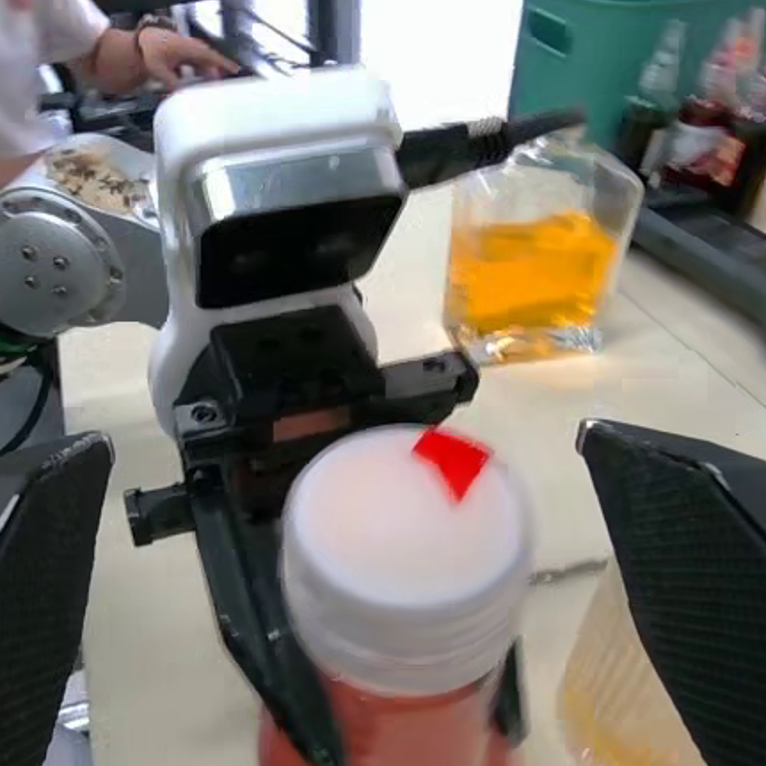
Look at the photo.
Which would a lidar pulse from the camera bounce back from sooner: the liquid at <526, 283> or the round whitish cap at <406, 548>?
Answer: the round whitish cap
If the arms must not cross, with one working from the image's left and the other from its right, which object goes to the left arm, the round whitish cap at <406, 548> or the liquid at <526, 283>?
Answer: the round whitish cap
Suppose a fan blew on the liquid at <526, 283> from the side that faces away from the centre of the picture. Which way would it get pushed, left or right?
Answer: left
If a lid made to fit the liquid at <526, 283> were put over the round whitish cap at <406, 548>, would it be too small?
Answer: no
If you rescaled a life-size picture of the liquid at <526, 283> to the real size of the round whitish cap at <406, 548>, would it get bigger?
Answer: no
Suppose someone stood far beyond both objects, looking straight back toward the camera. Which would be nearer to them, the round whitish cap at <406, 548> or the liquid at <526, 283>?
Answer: the liquid
